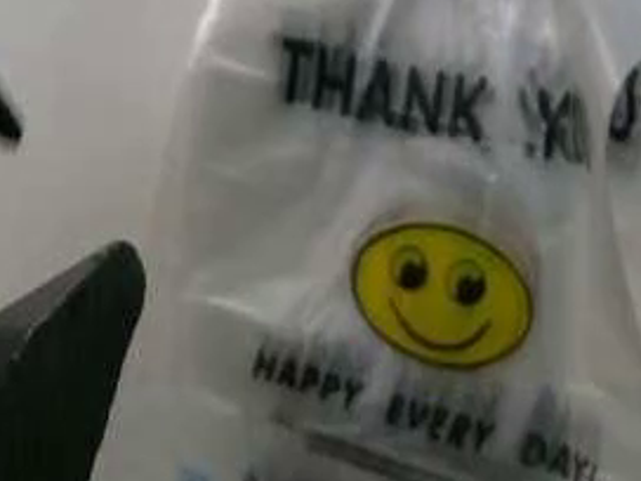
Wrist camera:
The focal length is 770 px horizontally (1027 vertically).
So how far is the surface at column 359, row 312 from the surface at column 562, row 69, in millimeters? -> ~158mm
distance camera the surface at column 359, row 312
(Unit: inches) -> ~18.1in
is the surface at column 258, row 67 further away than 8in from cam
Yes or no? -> yes
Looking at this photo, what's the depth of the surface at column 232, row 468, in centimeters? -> ~48.5cm
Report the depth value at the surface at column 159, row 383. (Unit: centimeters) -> ~49.4cm
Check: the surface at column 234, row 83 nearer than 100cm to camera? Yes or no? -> yes
